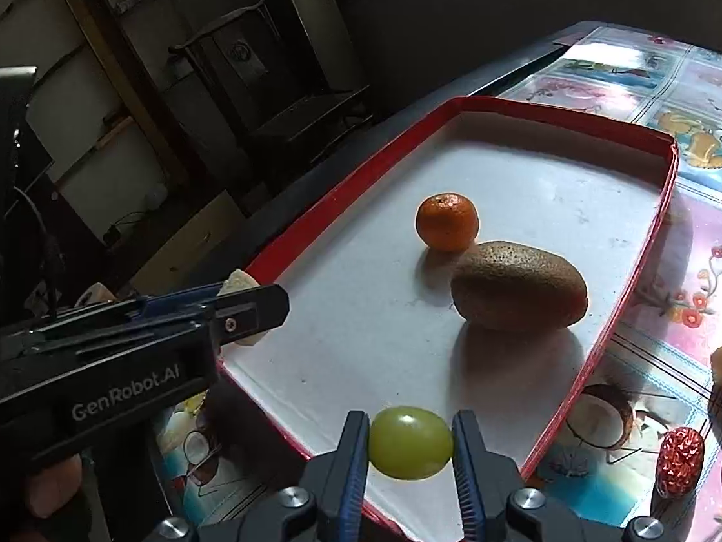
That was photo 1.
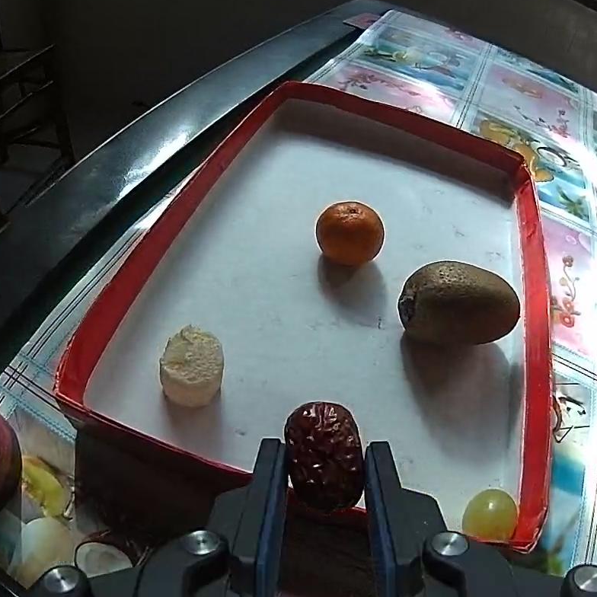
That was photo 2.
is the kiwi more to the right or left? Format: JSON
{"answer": "right"}

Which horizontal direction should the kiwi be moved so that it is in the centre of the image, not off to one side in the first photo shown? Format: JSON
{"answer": "left"}

